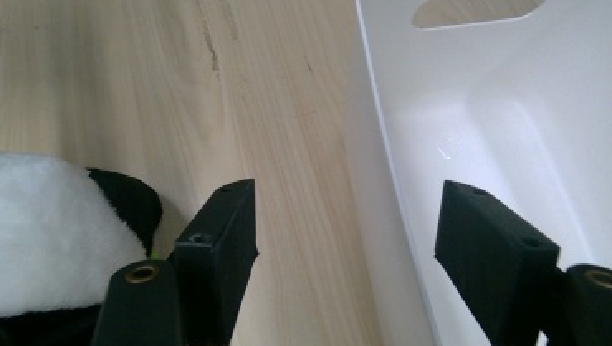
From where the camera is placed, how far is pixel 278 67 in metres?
0.329

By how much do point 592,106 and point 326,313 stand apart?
0.240 meters

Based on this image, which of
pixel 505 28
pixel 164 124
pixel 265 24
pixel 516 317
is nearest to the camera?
pixel 516 317

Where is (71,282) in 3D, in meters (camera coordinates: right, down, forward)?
(-0.110, 0.052, 0.169)

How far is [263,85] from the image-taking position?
12.68 inches

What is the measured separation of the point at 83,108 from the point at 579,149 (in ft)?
1.337

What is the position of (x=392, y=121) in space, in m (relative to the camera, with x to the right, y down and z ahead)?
(0.073, -0.043, 0.303)

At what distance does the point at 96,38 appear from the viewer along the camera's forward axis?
0.343m

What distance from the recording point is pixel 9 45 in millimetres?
341

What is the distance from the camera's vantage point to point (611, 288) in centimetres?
6.1

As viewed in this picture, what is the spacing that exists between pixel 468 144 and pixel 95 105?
322mm

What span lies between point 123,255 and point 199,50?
0.216 metres

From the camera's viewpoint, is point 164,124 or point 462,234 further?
point 164,124

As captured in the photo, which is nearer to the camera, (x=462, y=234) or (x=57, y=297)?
(x=462, y=234)

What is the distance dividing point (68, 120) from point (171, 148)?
0.317 ft

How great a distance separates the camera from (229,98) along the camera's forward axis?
0.317 meters

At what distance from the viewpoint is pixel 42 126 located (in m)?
0.309

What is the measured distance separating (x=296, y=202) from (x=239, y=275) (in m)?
0.197

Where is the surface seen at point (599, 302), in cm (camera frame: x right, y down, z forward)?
(4.8, 2.1, 5.7)

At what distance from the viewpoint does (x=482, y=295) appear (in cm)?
7.9

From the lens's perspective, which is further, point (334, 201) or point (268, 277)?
point (334, 201)

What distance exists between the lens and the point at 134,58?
334 millimetres

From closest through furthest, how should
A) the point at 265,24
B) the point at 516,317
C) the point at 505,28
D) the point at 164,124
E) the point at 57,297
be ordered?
the point at 516,317, the point at 57,297, the point at 505,28, the point at 164,124, the point at 265,24
